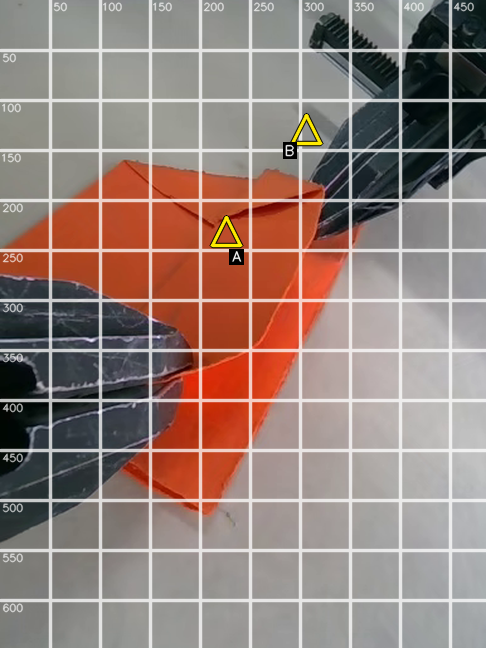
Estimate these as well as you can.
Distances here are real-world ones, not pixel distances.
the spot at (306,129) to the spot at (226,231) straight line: 95 millimeters
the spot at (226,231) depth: 148 millimeters
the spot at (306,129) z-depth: 217 millimeters
